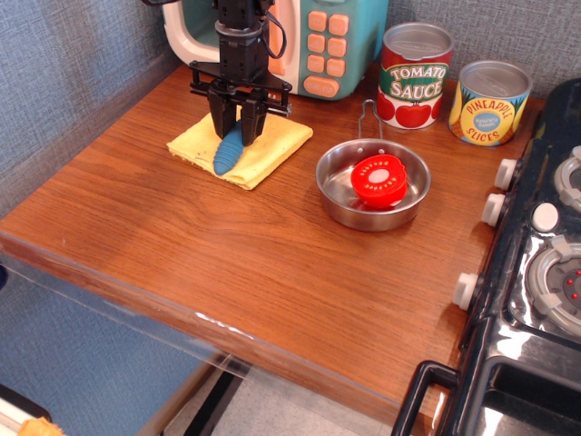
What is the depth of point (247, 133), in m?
0.52
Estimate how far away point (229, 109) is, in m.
0.53
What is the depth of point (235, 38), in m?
0.46
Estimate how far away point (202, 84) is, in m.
0.53
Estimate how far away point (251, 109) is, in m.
0.50
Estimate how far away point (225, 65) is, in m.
0.49
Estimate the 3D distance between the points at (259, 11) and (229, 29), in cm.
2.9
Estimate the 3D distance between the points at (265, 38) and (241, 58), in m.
0.04
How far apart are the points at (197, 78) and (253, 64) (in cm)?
6.3
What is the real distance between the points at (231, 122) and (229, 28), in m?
0.10
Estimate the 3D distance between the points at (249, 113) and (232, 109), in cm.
4.0
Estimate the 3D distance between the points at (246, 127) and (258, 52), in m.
0.07
